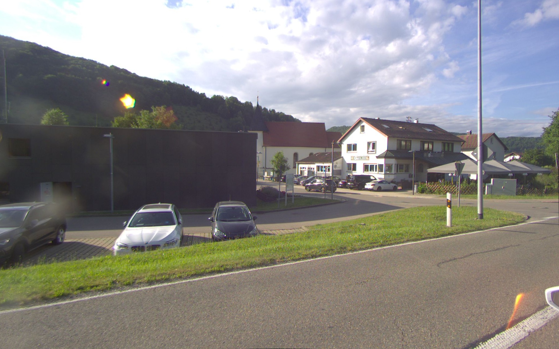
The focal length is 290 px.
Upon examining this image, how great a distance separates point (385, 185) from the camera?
36.6m

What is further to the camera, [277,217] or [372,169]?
[372,169]

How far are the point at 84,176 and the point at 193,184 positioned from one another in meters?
7.20

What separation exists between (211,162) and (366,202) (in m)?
12.1

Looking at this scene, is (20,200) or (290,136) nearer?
(20,200)

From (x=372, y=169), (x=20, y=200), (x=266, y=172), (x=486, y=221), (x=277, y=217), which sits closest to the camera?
(x=486, y=221)

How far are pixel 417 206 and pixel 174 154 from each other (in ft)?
55.2

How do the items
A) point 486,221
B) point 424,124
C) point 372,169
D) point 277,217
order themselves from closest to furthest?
point 486,221
point 277,217
point 372,169
point 424,124

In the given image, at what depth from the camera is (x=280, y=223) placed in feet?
49.5

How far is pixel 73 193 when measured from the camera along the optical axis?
1969cm

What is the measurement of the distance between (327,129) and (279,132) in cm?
1325

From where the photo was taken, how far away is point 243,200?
74.5 feet

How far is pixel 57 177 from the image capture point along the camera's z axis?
63.6ft

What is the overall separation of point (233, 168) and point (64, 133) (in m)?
11.5

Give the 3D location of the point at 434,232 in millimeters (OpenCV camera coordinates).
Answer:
(4171, 1464, 7827)

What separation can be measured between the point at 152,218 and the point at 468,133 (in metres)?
62.8

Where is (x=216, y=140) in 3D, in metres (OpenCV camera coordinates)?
(-5.01, -2.64, 21.90)

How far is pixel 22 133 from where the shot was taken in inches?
737

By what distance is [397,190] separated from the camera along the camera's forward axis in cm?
3331

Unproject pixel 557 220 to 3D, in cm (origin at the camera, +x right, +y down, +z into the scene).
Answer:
(1013, 155, 1054)

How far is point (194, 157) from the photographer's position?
70.8 feet

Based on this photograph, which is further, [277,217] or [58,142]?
[58,142]

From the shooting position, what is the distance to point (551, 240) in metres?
6.95
